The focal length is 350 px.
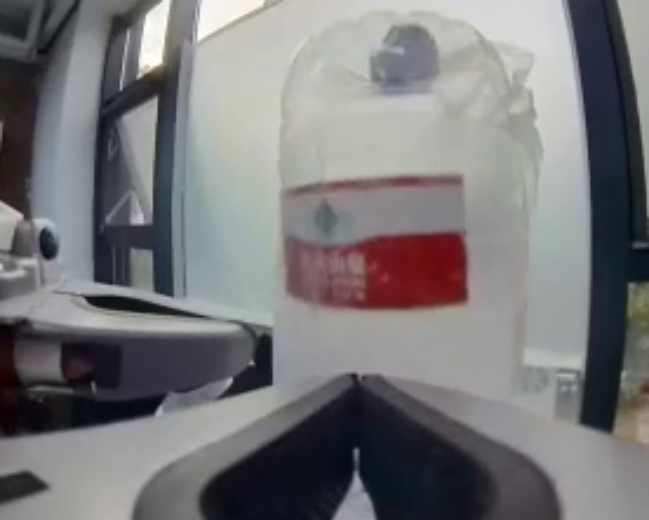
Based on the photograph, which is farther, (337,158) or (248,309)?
(248,309)

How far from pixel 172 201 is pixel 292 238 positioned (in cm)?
142.7

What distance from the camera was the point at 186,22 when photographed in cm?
147.4

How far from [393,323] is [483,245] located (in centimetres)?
9.1

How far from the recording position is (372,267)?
0.262 metres

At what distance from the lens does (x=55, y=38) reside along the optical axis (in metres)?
2.209

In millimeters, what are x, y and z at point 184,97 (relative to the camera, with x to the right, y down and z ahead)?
(-687, -754, 1535)

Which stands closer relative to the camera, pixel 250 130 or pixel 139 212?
pixel 250 130

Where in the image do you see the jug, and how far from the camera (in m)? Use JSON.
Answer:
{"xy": [405, 220], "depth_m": 0.250}

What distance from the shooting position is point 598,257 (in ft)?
1.956

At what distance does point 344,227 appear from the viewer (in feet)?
0.884

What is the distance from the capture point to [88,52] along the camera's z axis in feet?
6.154

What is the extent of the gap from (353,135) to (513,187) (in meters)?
0.142

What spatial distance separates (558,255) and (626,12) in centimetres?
60.0

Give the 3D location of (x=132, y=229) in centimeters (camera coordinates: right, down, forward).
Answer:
(-104.6, -14.2, 183.2)

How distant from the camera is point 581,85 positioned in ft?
1.852

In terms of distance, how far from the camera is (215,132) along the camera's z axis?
142.0cm
